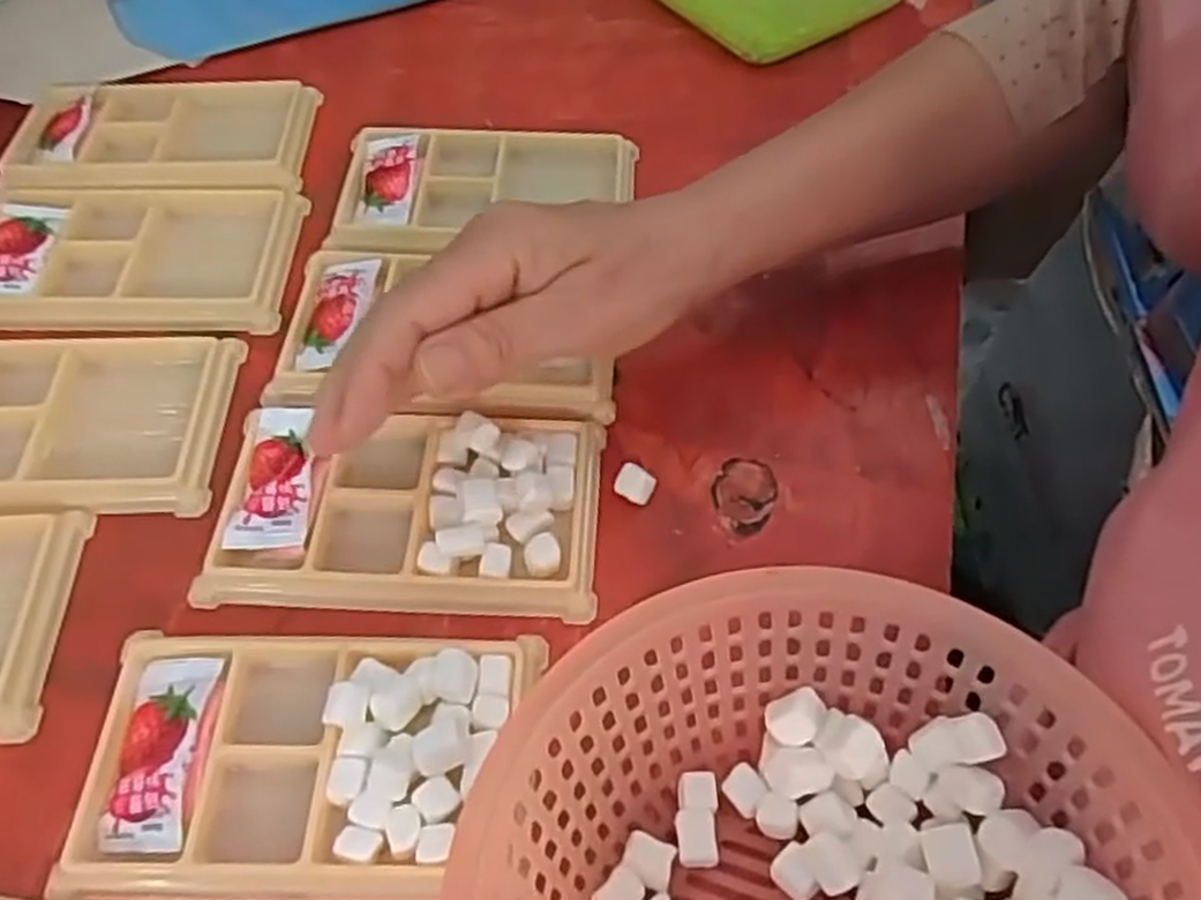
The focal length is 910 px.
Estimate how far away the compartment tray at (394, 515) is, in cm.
32.5
